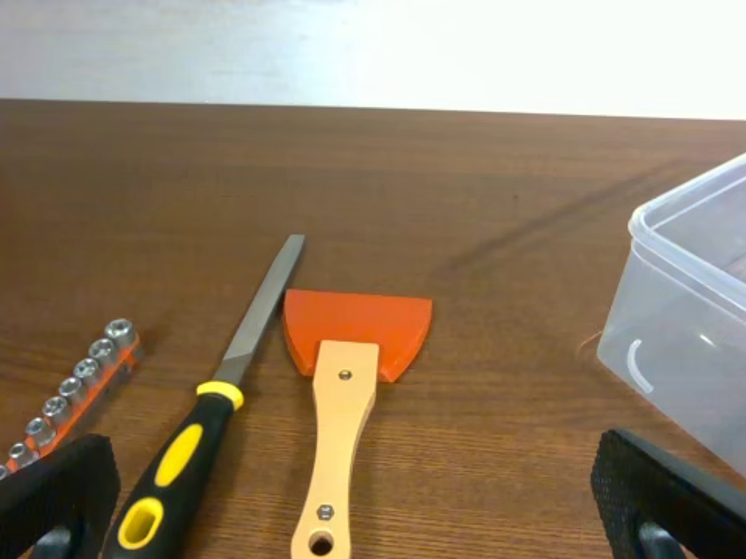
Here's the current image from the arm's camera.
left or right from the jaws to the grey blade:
left
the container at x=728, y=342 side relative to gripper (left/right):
right
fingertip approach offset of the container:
4.7 in
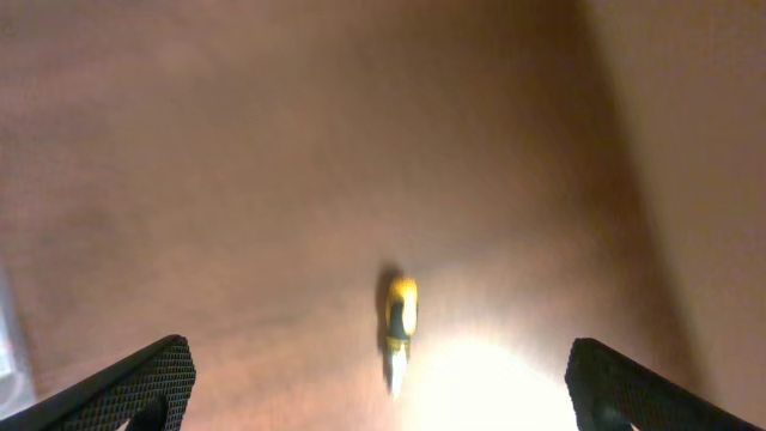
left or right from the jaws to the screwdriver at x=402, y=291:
right
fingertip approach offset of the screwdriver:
9.4 in
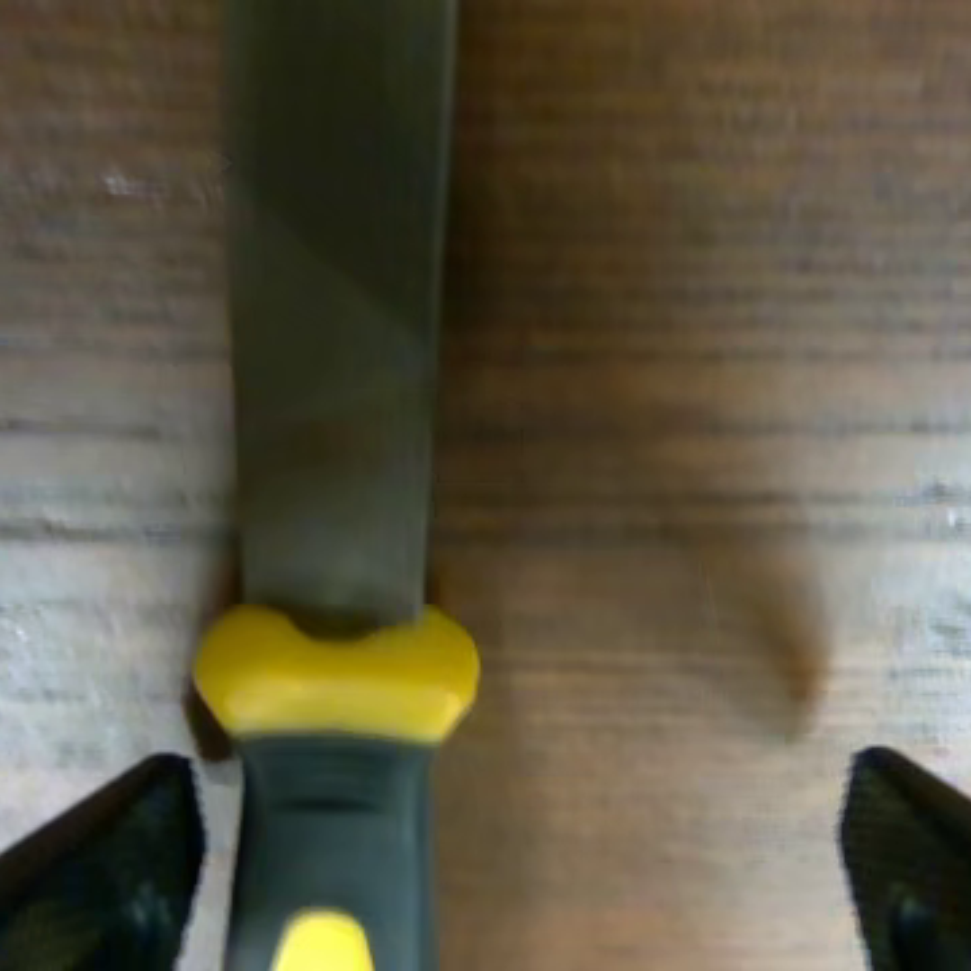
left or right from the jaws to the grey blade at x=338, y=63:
left
